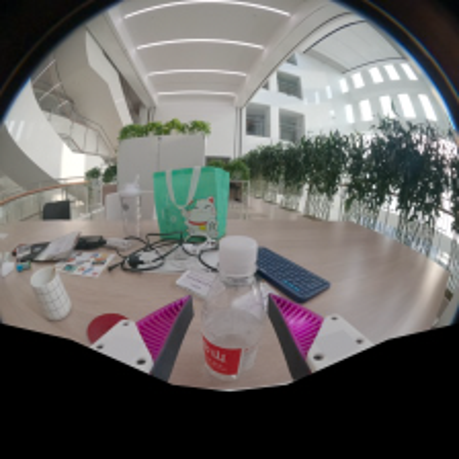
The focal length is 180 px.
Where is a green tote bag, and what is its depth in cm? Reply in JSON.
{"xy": [193, 201], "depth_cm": 57.7}
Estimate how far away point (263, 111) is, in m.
5.796
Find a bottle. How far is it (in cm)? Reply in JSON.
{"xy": [232, 320], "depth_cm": 12.1}
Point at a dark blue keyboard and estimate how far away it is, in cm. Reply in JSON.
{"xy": [298, 283], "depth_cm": 36.1}
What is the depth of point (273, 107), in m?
5.457
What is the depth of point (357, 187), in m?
1.950
